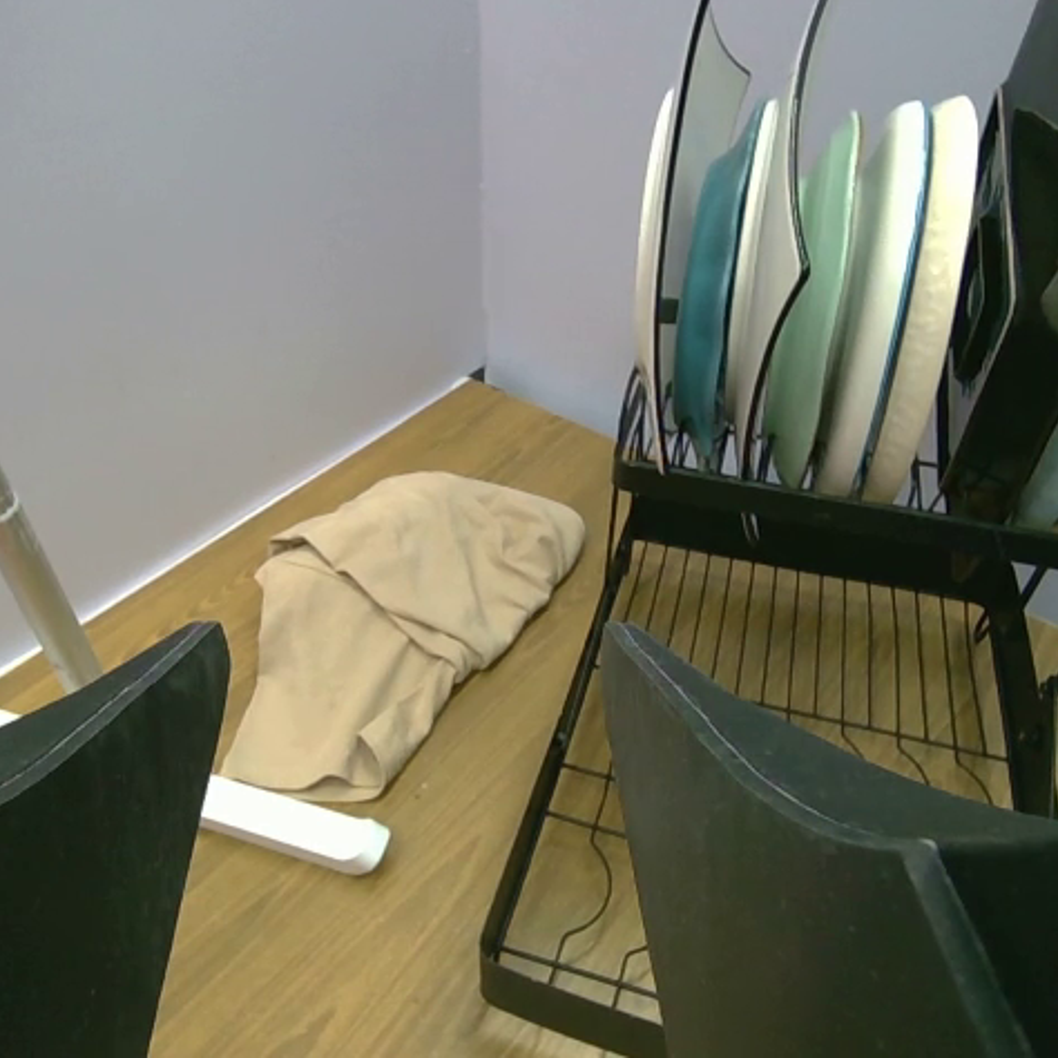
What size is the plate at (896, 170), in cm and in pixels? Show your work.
Physical size ≈ 18.0 cm
Edges: (846, 494), (905, 104)
Size in pixels = √((905 − 846)² + (494 − 104)²) = 394 px
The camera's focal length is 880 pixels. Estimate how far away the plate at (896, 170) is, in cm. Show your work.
Depth = focal length × physical size / size in pixels = 880 × 18.0 / 394 = 40.2 cm
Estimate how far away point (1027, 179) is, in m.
0.353
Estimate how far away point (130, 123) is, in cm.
59.8
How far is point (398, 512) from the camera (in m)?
0.746
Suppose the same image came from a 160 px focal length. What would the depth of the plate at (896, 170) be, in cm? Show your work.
Depth = focal length × physical size / size in pixels = 160 × 18.0 / 394 = 7.3 cm
